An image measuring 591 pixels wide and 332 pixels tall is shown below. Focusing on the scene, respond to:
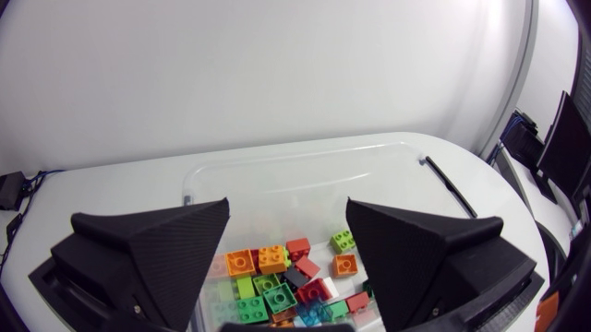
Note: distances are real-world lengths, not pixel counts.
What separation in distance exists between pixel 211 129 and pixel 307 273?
0.351 metres

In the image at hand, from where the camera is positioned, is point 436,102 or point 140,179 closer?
point 140,179

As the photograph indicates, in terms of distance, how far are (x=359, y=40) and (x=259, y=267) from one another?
0.482 metres

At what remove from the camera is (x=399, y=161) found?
257mm

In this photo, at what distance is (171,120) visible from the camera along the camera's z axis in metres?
0.397

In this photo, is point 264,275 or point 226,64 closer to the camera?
point 264,275

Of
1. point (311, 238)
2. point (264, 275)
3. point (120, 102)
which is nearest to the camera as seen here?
point (264, 275)

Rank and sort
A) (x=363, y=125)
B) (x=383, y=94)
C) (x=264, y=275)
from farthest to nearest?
(x=363, y=125) → (x=383, y=94) → (x=264, y=275)

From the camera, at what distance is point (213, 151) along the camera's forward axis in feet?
1.577

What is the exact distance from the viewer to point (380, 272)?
67 mm

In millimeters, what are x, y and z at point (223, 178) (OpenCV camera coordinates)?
(-59, 26, 189)

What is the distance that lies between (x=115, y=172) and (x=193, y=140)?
21.5 cm

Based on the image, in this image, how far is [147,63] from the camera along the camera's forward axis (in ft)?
1.004

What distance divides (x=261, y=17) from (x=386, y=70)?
0.351 metres

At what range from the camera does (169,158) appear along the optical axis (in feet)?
1.417

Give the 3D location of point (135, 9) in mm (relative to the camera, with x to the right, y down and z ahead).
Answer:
(-268, -249, 232)

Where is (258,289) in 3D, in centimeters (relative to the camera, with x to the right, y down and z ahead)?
(-3.6, 17.4, 21.9)

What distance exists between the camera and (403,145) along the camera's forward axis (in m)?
0.246

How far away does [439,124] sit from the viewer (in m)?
0.739

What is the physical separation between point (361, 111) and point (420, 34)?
30.0cm

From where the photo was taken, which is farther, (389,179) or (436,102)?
(436,102)

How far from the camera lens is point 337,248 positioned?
296 mm

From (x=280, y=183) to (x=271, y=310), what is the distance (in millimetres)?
157
